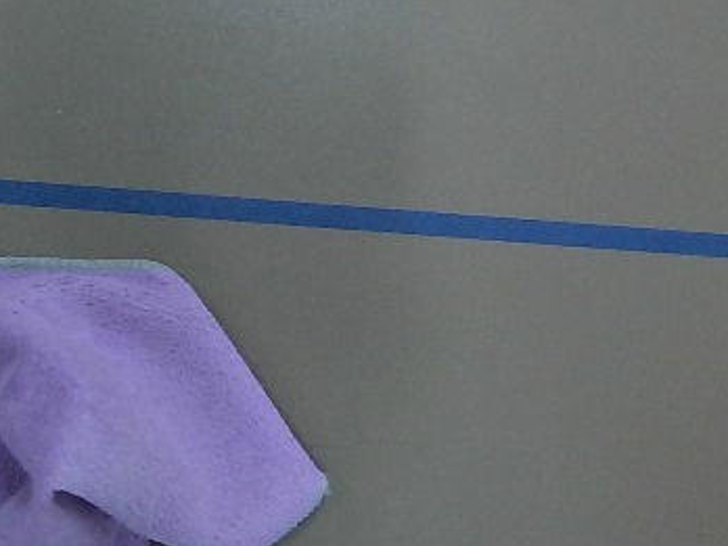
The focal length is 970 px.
Operator: Find the real distance, not the image one, between the surface at 323,521 and the surface at 72,197. I need it in centimeters. Answer in a sentence.
Robot: The distance from the surface at 323,521 to the surface at 72,197 is 16.5 cm.
Operator: Okay, the surface at 346,143 versus the surface at 19,455: which one's closer to the camera? Answer in a sentence.
Robot: Of the two, the surface at 346,143 and the surface at 19,455, the one nearest the camera is the surface at 19,455.
Operator: Looking at this photo, what's the depth of the surface at 323,521? I need it in centimeters. Answer in a sentence.
Robot: Seen from the camera, the surface at 323,521 lies at a depth of 39.3 cm.
